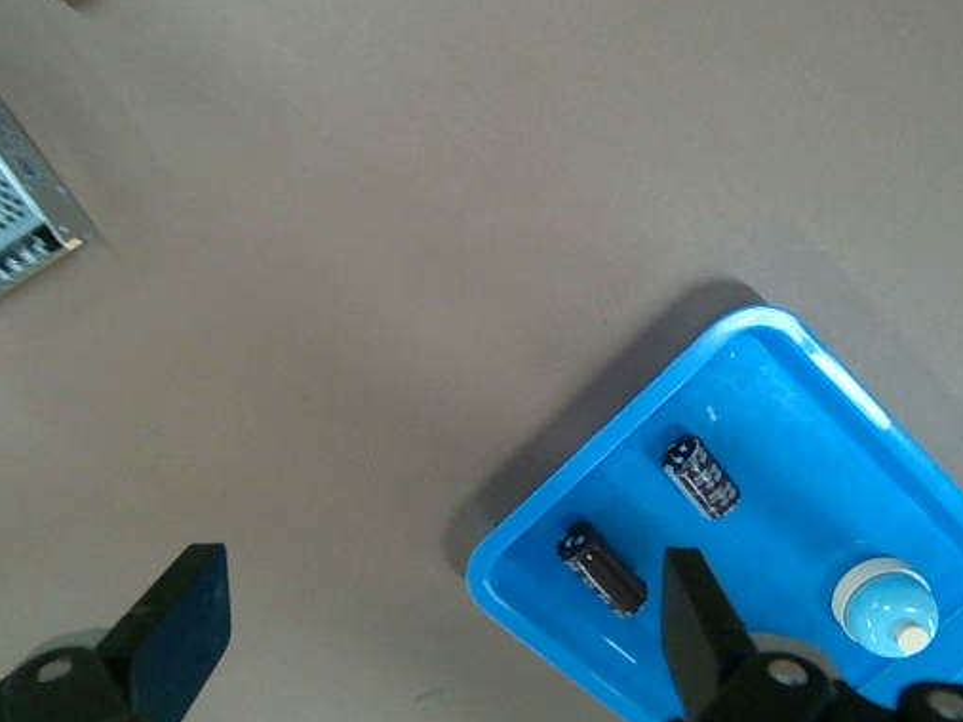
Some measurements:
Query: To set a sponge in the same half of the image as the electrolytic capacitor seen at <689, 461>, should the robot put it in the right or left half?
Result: right
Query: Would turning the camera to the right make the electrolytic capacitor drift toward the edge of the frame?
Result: no
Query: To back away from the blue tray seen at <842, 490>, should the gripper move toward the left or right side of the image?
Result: left
